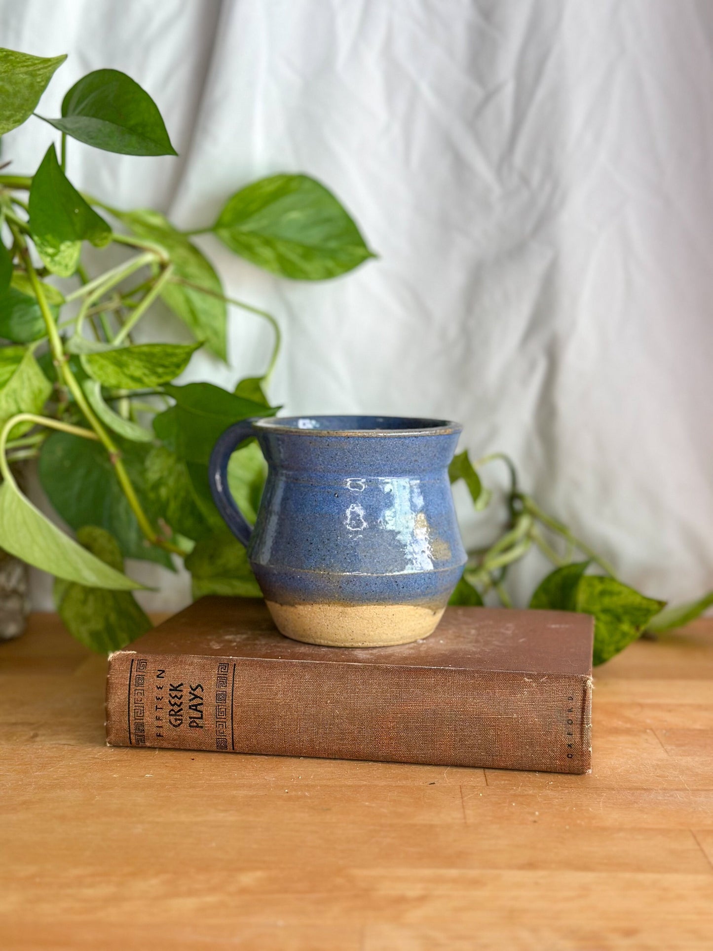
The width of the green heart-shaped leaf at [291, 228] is 2 in.
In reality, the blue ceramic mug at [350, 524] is 4 in wide.
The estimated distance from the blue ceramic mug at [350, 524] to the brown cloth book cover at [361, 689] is 3 in.
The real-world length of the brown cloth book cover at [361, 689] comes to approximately 8 in.
